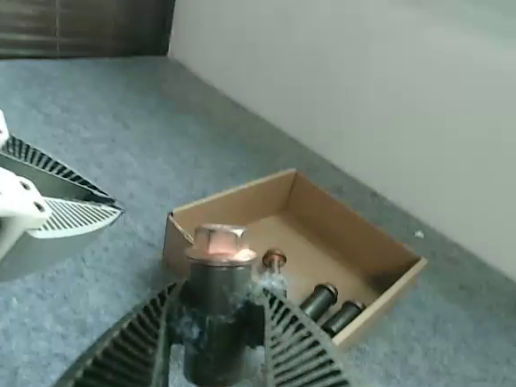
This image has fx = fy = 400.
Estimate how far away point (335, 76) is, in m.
0.502
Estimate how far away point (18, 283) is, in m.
0.281
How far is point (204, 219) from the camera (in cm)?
33.5
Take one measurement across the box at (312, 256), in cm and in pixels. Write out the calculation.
Physical span: about 17.0 cm
Endpoints: (190, 203), (399, 294)
Span in pixels = sqrt((399 - 190)^2 + (294 - 203)^2) = 228 px
